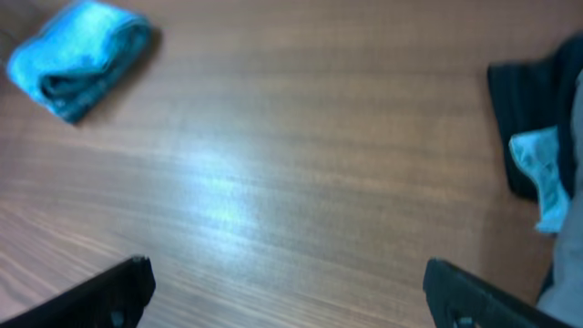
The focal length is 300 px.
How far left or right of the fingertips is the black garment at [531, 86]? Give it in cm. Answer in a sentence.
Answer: Centering the tool tip on the black garment at [531, 86] calls for a sideways translation of 24.3 cm to the right.
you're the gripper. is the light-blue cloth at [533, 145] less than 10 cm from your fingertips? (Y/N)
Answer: N
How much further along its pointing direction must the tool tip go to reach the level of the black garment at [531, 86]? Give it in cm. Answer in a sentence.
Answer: The along-axis distance from the fingertips to the black garment at [531, 86] works out to 23.0 cm.
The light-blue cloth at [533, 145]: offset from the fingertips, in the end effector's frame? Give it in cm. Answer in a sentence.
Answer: In the tool frame, the offset from the fingertips to the light-blue cloth at [533, 145] is 22.1 cm to the right, 2.4 cm down and 17.8 cm forward.
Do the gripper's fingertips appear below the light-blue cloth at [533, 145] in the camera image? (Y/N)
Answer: Y.
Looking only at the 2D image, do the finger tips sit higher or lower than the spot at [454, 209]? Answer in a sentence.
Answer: The finger tips are lower in the 2D image.
